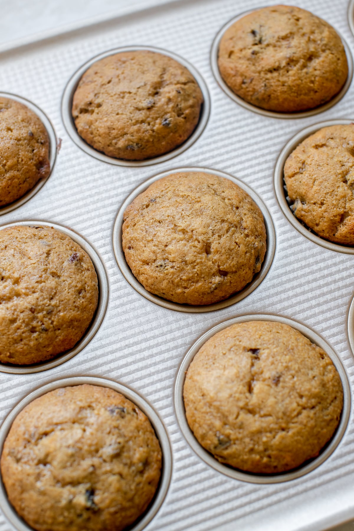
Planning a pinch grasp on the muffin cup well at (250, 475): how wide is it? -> 7.1cm.
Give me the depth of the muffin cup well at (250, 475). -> 26.2cm.
